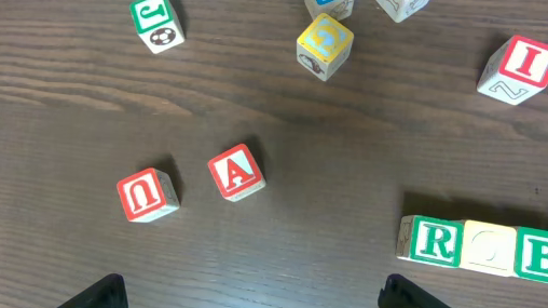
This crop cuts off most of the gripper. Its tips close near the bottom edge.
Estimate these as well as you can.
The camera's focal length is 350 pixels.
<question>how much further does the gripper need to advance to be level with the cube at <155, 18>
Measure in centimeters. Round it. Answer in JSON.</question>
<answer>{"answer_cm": 23}</answer>
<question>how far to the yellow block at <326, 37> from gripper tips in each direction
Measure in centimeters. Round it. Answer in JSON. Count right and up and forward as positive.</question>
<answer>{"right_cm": 5, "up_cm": 5, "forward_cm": 20}</answer>
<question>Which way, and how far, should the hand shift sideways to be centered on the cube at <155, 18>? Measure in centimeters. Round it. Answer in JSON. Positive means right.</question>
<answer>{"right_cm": -7}</answer>
